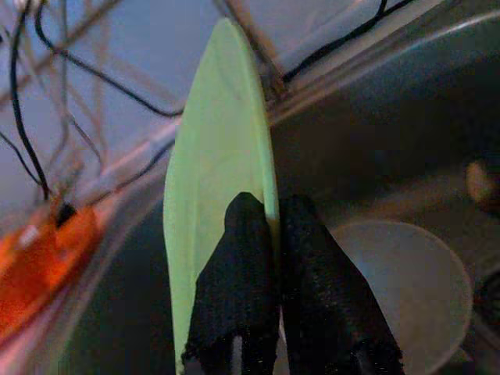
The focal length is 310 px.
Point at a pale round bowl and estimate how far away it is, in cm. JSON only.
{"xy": [411, 289], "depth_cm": 32.6}
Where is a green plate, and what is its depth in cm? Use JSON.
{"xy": [219, 172], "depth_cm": 17.5}
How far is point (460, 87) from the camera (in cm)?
28.2
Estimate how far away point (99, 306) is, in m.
0.305
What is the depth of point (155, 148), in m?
0.453
